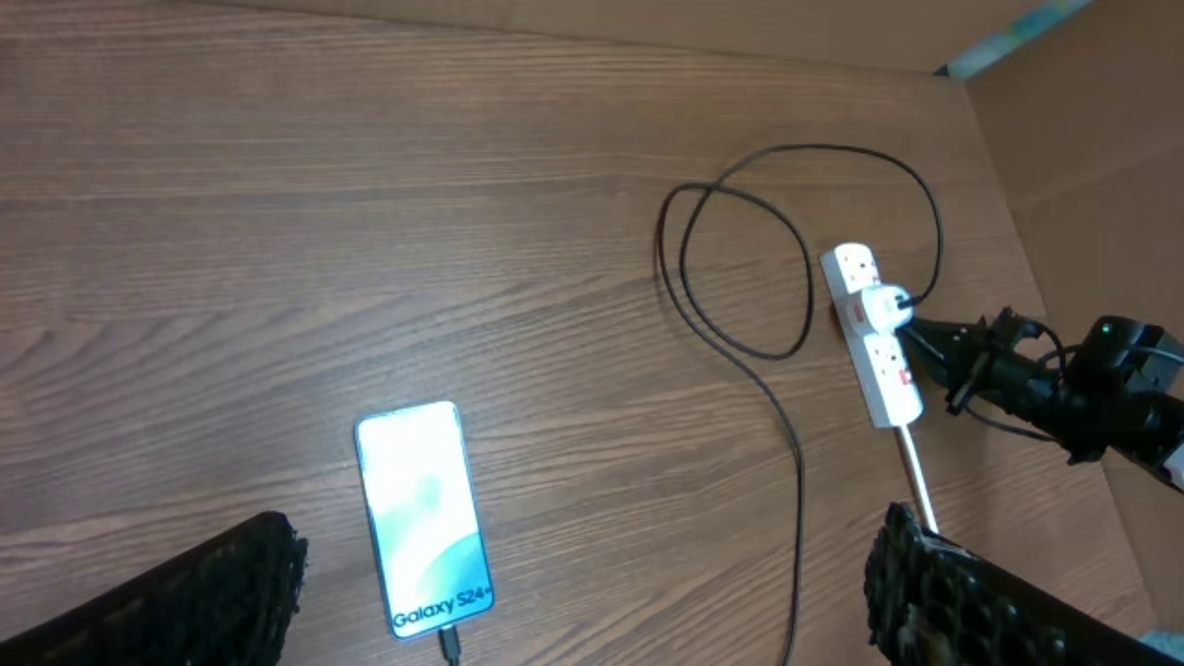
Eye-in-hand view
**Putting the socket seen at x=864, y=298 into the spot the phone seen at x=417, y=483 currently occupies means moving it which way in the image, left or right?**
Left.

**From the camera's view, does putting your hand on the left side of the socket seen at x=864, y=298 and pushing move the socket seen at x=864, y=298 toward the phone seen at x=417, y=483?**
No.

**If the photo is trimmed a little at a time from the bottom, which of the socket seen at x=864, y=298 or the phone seen at x=417, y=483 gets cut off first?**
The phone.

**Taking the top-left corner as the origin, which would have the minimum y pixel coordinate, the socket seen at x=864, y=298 or the phone seen at x=417, y=483?**
The socket.

